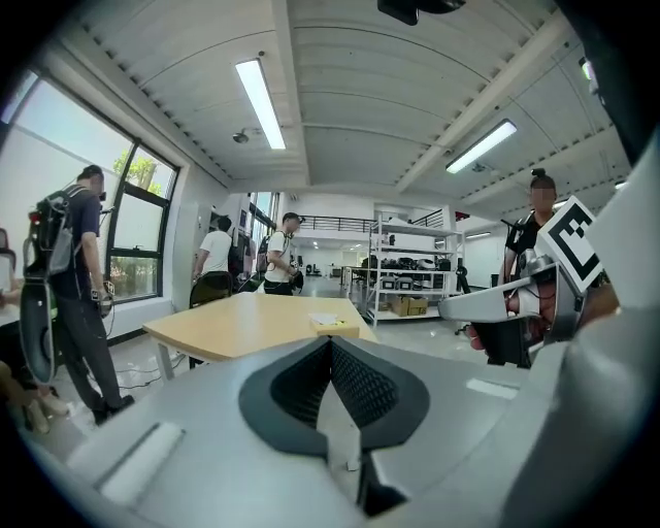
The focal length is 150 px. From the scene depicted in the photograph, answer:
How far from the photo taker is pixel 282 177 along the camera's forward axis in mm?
2892

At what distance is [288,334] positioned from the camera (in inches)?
23.23

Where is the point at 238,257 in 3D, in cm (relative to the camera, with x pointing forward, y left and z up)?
(329.7, 210.0, 10.9)

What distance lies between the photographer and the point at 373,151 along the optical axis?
6.790 ft

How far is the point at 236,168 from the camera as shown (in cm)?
249.8

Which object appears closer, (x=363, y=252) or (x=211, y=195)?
(x=211, y=195)

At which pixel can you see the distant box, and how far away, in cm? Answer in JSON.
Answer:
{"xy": [335, 328], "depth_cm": 50.7}

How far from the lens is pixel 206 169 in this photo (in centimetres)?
206.4

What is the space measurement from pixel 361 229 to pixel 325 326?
4955 millimetres

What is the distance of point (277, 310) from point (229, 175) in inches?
130.97

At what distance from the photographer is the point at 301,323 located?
732mm

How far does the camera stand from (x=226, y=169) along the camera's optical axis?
2.482m

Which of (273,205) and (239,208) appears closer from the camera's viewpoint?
(239,208)

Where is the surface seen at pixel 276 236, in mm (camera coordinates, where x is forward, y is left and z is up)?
(1669, 588, 282)

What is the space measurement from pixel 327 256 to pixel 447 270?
11.936 ft

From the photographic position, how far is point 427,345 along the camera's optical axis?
1.787 meters

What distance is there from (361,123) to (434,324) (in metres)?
3.403

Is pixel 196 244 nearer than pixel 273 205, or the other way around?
pixel 196 244
